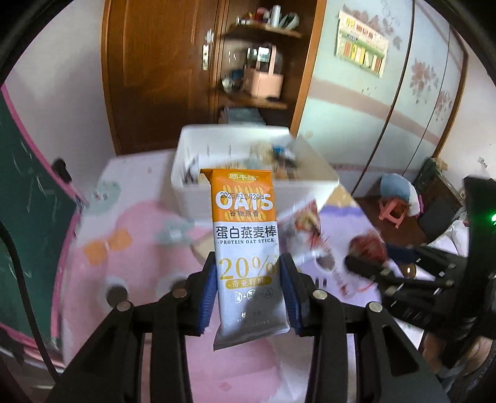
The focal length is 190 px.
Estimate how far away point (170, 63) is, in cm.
98.1
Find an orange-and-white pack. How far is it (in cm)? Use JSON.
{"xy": [252, 308], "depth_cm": 9.9}
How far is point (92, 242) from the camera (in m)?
0.276
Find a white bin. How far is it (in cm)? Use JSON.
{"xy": [210, 142], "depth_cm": 47.5}
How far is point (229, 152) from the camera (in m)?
0.508
